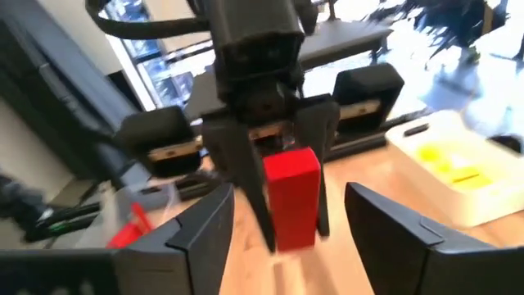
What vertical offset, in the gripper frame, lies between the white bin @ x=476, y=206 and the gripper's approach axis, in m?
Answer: Down by 0.147m
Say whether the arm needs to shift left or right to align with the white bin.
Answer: Right
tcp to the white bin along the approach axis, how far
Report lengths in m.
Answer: Around 0.217m
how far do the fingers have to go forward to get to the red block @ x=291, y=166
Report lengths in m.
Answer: Around 0.014m
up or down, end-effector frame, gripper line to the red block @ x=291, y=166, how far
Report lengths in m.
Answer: Up by 0.005m
